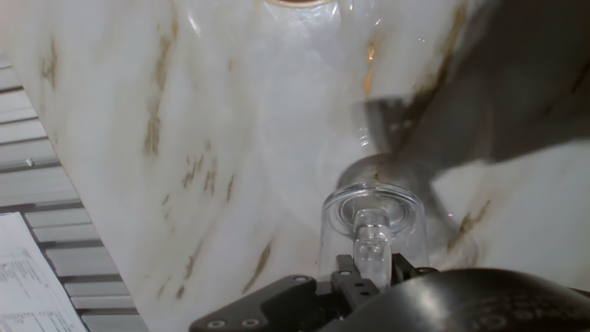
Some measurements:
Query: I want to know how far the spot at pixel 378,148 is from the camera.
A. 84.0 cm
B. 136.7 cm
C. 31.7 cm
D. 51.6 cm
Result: C. 31.7 cm
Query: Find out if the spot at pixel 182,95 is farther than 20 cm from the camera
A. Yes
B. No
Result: A. Yes
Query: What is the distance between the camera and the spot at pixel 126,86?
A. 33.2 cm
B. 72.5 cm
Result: A. 33.2 cm
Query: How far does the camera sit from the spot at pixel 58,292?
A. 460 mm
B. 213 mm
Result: A. 460 mm
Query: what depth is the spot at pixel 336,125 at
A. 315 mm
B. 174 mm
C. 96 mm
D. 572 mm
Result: A. 315 mm
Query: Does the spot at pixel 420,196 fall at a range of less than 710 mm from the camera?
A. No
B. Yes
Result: B. Yes
